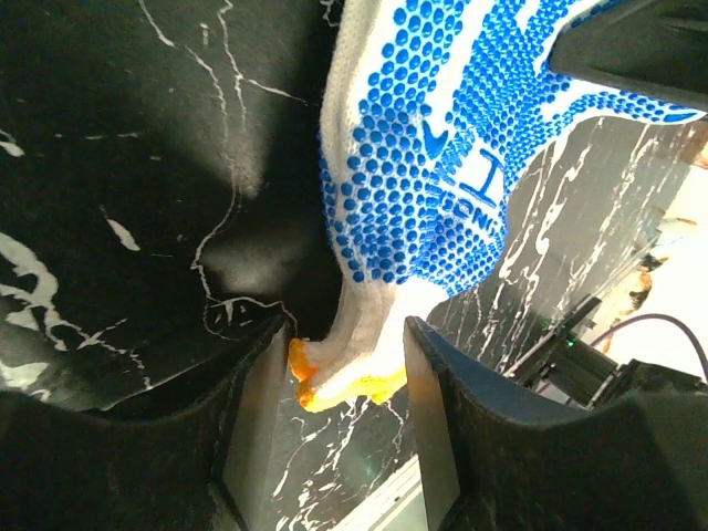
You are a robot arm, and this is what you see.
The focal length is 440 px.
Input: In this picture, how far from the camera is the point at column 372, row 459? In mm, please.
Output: 294 mm
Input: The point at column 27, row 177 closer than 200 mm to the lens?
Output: yes
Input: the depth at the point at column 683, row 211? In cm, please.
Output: 61.2 cm
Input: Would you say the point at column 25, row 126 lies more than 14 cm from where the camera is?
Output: no
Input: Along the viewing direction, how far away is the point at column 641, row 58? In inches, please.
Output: 6.0 in
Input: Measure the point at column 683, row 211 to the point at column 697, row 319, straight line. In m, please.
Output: 0.173 m
